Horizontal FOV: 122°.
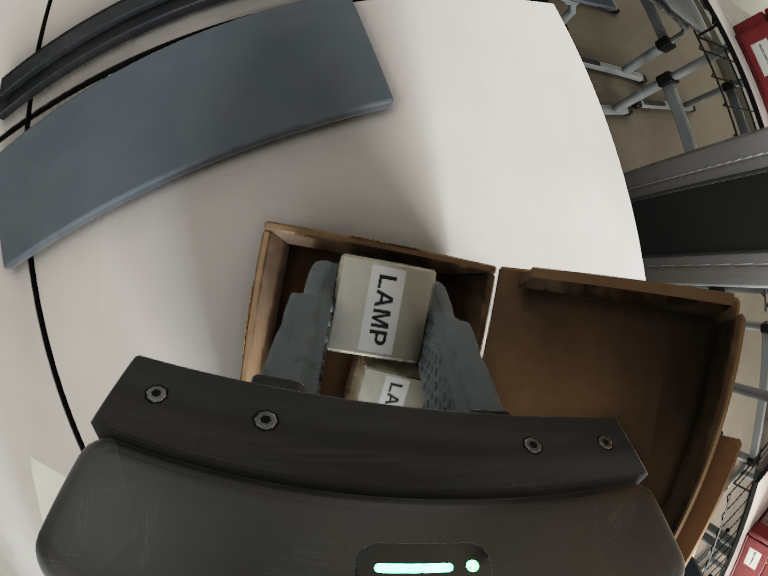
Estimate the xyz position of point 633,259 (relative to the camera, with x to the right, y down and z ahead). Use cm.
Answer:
(21.5, -2.5, 25.9)

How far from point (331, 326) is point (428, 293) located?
36mm

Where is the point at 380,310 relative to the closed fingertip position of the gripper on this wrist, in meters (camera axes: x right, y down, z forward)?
(0.002, 0.006, -0.029)

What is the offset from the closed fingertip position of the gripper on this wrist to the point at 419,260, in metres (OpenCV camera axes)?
(0.020, -0.015, 0.020)

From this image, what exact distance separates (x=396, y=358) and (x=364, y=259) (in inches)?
1.44

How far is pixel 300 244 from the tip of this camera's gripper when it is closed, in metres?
0.08

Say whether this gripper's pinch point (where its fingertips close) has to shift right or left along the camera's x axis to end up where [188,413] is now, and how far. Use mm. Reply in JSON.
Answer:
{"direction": "left", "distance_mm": 30}

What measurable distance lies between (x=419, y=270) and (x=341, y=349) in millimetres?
39

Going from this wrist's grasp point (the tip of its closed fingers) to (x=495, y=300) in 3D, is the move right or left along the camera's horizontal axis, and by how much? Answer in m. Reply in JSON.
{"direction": "right", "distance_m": 0.055}

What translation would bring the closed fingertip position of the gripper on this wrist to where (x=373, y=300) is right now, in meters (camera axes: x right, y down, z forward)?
(0.000, 0.003, -0.029)

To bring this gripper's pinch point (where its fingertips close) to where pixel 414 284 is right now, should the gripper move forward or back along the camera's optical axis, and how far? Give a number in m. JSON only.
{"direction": "back", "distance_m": 0.027}

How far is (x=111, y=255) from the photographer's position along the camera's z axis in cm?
20.4

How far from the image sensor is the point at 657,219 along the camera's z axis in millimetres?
481

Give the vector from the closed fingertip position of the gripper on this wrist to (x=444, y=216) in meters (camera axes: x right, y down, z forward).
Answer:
(0.044, -0.049, 0.082)

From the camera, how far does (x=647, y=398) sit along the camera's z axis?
0.348ft

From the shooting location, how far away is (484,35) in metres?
0.24

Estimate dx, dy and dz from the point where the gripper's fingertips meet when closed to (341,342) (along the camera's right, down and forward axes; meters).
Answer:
(-0.011, 0.017, -0.030)

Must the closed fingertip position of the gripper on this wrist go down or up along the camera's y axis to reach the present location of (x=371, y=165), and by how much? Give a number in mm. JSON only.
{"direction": "up", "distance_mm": 82}

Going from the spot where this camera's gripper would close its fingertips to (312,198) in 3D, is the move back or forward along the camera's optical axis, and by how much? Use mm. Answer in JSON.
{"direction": "forward", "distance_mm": 70}

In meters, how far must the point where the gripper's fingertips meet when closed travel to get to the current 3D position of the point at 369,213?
0.09
